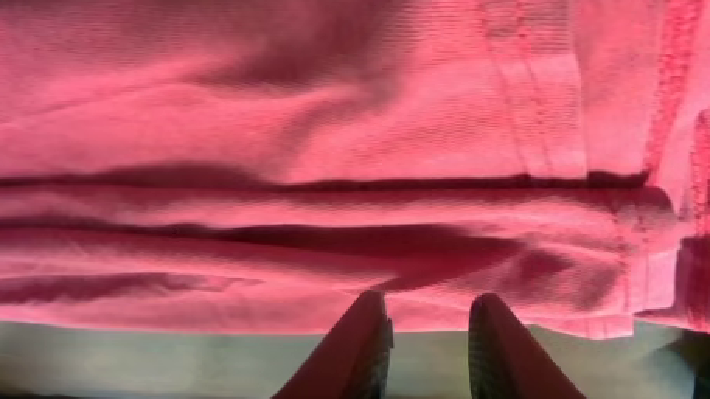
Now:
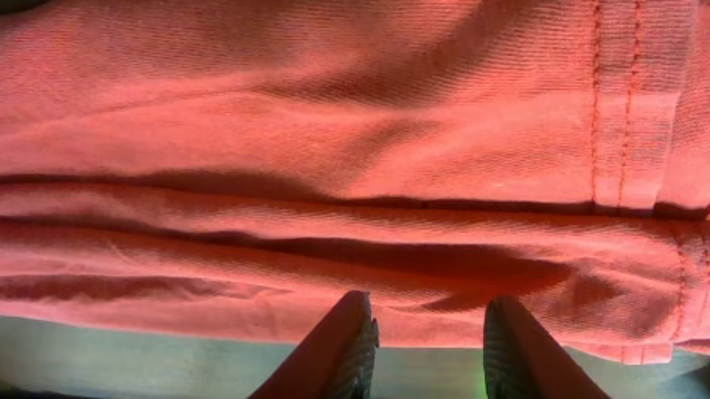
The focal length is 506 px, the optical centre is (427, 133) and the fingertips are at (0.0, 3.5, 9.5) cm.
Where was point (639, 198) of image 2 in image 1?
[569, 167]
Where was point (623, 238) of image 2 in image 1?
[559, 209]
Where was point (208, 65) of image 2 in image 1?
[131, 58]
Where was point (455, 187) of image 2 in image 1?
[389, 166]
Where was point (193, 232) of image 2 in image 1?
[149, 226]
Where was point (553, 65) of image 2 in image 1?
[444, 34]
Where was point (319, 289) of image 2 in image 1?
[285, 278]
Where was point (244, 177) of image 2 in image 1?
[192, 169]
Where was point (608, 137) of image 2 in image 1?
[521, 105]
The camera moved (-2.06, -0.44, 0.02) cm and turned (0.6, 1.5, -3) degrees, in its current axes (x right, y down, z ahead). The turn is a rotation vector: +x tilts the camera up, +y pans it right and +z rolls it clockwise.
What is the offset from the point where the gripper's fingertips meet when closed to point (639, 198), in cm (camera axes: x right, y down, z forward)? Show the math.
In image 1: (569, 167)
Lens distortion: small
Corrected for the turn = (569, 167) rotated by (-0.6, -1.5, 3) degrees = (553, 179)
Disparity in x = 553 - 639 = -86 px
Pixels from centre = 553 - 427 = 126 px
Depth = (focal length * move right - pixels from centre * move ahead) / disparity = (506 * (-2.06) - 126 * 0.02) / (-86) = (-1042.36 - 2.52) / (-86) = -1044.88 / (-86) = 12.1 cm
Right of the camera = (x - centre x) * depth / focal length = (639 - 427) * 12.1 / 506 = 5.1 cm
Down from the camera = (y - centre y) * depth / focal length = (198 - 133) * 12.1 / 506 = 1.6 cm
From the fingertips = (right, down, depth) - fingertips = (5.1, 1.6, 12.1) - (0.0, 3.5, 9.5) = (5.1, -1.9, 2.6) cm
Between the fingers? no
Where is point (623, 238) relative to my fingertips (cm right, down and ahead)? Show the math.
In image 1: (559, 209)
Lens distortion: small
Corrected for the turn = (559, 209) rotated by (-0.6, -1.5, 3) degrees = (541, 220)
Disparity in x = 541 - 623 = -82 px
Pixels from centre = 541 - 427 = 114 px
Depth = (focal length * move right - pixels from centre * move ahead) / disparity = (506 * (-2.06) - 114 * 0.02) / (-82) = (-1042.36 - 2.28) / (-82) = -1044.64 / (-82) = 12.7 cm
Right of the camera = (x - centre x) * depth / focal length = (623 - 427) * 12.7 / 506 = 4.9 cm
Down from the camera = (y - centre y) * depth / focal length = (238 - 133) * 12.7 / 506 = 2.6 cm
From the fingertips = (right, down, depth) - fingertips = (4.9, 2.6, 12.7) - (0.0, 3.5, 9.5) = (4.9, -0.9, 3.2) cm
Between the fingers? no
